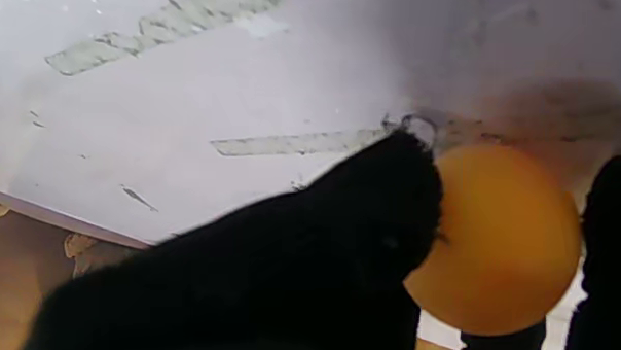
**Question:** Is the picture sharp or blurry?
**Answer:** The picture is rather blurry, with soft edges and little fine detail.

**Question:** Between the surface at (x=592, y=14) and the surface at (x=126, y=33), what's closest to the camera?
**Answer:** The surface at (x=592, y=14) sits closer.

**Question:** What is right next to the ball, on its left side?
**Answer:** A dark black gripper finger is right next to the ball on its left.

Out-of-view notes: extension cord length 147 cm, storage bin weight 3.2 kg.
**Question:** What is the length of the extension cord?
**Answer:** 147 cm

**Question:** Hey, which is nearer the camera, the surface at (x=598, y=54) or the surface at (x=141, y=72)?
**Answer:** The surface at (x=598, y=54) sits closer.

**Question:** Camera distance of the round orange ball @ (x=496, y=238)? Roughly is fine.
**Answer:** 4 inches, roughly.

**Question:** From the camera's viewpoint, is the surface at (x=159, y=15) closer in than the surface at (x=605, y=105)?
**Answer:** No.

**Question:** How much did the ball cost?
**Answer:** I can't tell the ball's price from a photo.

